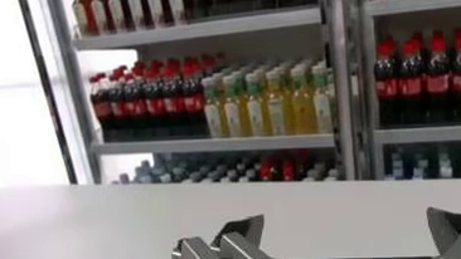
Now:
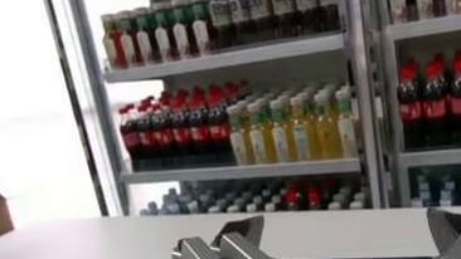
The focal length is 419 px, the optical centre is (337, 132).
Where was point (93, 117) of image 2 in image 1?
[63, 86]
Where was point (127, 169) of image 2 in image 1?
[98, 139]
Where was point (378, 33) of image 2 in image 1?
[357, 8]
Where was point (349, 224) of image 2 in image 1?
[318, 194]
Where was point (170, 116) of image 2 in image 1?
[143, 86]
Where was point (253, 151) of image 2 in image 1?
[228, 124]
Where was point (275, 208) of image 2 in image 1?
[249, 180]
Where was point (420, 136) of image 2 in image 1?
[395, 113]
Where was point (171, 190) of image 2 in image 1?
[144, 162]
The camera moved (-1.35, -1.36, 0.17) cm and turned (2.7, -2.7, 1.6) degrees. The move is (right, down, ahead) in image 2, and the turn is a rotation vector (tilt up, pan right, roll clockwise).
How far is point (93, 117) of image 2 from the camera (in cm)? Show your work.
In image 1: (63, 86)
Lens distortion: small
Without the rotation = (63, 86) rotated by (-2.7, 2.7, -1.6) degrees = (90, 114)
Parallax in x = 90 - 93 = -3 px, too small to triangulate
Depth by eye: about 225.6 cm
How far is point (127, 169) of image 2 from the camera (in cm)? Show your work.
In image 1: (98, 139)
Lens distortion: small
Without the rotation = (98, 139) rotated by (-2.7, 2.7, -1.6) degrees = (124, 165)
Parallax in y = 165 - 169 = -4 px, too small to triangulate
Depth by eye: about 148.5 cm
